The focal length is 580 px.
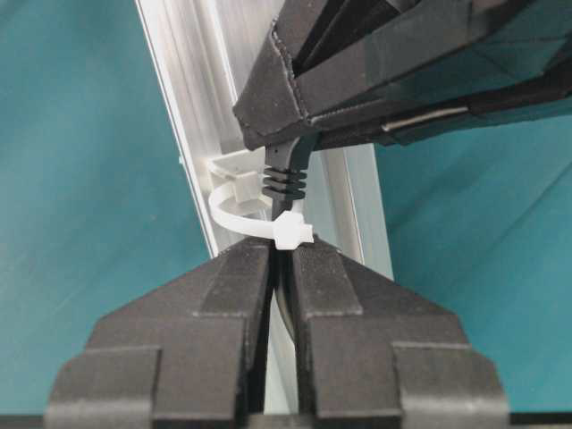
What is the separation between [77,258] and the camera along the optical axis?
20.3 centimetres

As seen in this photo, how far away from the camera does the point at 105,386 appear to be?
70 millimetres

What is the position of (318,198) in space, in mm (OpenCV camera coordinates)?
(12, -8, 193)

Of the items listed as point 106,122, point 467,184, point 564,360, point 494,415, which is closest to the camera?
point 494,415

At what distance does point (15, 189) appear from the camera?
0.188 metres

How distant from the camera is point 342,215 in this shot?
198 mm

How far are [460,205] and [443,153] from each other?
25 mm

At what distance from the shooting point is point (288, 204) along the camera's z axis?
0.154 m

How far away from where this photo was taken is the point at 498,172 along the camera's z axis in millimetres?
237

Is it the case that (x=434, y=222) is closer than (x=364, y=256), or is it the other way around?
(x=364, y=256)

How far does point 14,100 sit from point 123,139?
3.4 centimetres

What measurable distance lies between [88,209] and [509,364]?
20.6 centimetres

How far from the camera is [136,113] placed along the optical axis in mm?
190

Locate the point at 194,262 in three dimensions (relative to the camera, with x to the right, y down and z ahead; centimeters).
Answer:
(-3.3, 1.5, 21.5)

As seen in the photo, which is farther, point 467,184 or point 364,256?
point 467,184

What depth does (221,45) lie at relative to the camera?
0.541 feet

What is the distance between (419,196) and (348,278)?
0.435 ft

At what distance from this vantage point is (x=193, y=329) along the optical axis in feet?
0.263

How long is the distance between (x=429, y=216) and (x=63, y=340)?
5.85 inches

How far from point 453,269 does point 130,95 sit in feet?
0.492

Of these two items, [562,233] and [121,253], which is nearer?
[121,253]

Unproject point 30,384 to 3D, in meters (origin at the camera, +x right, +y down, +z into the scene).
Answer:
(-0.093, 0.060, 0.215)

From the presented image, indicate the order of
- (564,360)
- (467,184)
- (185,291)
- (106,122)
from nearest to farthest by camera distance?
(185,291)
(106,122)
(467,184)
(564,360)
